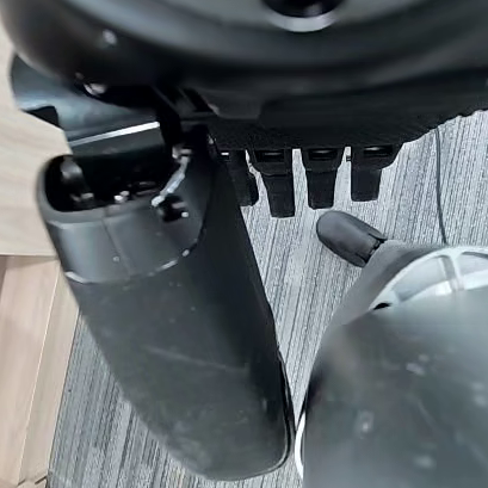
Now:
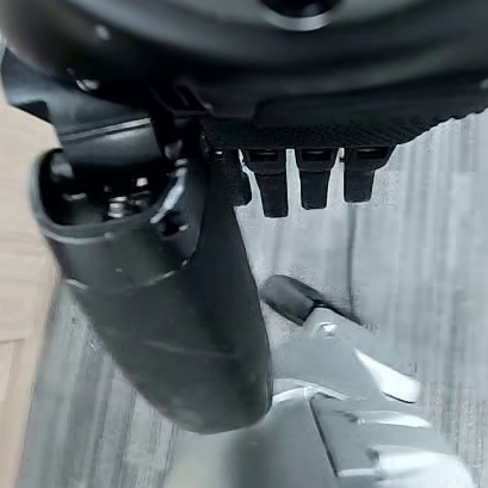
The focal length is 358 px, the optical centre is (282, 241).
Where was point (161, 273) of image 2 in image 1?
on the gripper
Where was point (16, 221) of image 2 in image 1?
hidden
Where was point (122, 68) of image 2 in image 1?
on the gripper
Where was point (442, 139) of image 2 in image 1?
out of view
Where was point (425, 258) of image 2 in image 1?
out of view
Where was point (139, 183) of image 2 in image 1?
moved
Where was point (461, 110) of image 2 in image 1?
on the gripper
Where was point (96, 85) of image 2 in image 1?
on the gripper
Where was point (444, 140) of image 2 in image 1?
out of view
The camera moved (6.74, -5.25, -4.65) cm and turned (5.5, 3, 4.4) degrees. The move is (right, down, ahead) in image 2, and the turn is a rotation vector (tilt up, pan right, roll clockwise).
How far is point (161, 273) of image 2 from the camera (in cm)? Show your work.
Same point in image 1: it moves with the camera, so can't triangulate
Depth ≈ 6.3 cm
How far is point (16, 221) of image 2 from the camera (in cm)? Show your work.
Same point in image 1: hidden, so can't triangulate
Depth ≈ 58.5 cm
